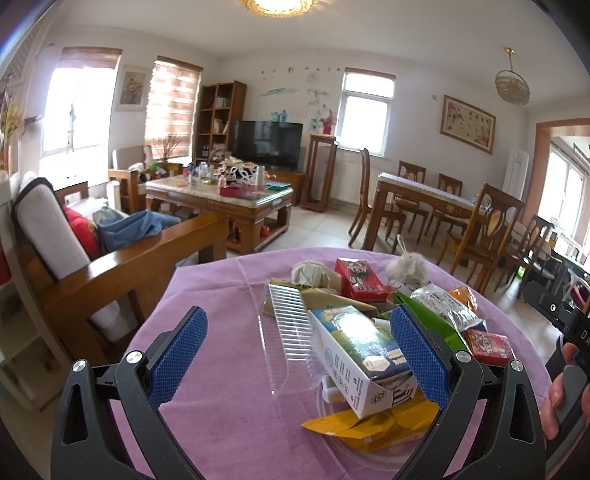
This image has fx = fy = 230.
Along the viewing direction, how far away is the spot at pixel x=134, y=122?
Looks like 8.3 ft.

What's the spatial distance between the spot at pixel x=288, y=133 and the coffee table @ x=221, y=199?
About 6.9 ft.

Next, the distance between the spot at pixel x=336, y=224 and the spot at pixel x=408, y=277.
Estimated: 8.7 ft.

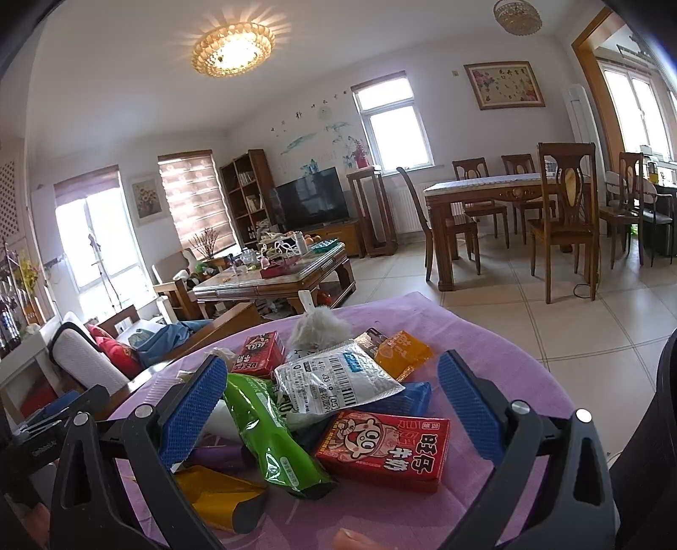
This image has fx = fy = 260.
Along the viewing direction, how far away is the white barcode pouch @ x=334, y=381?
Looks like 0.8 ft.

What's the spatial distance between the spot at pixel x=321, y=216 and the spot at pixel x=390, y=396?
About 12.0 ft.

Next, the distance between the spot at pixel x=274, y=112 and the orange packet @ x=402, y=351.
Estimated: 15.1 ft.

